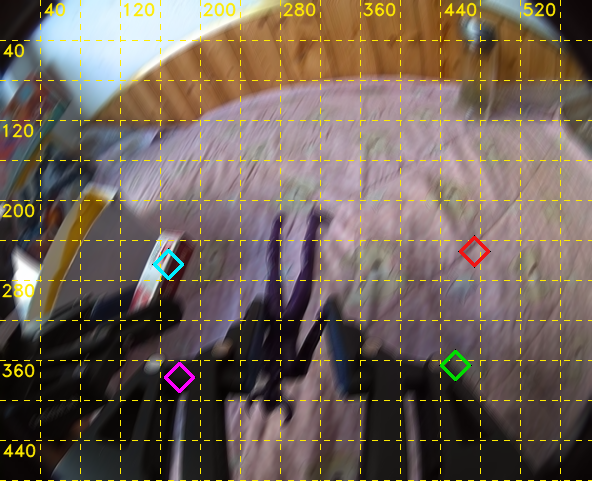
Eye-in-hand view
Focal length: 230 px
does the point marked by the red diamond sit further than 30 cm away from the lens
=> Nope
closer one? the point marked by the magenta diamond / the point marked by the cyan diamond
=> Looks like the point marked by the magenta diamond.
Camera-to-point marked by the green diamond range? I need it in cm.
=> Looks like 12.3 cm.
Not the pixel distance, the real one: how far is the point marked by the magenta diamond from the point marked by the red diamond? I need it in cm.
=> Just about 23.3 cm.
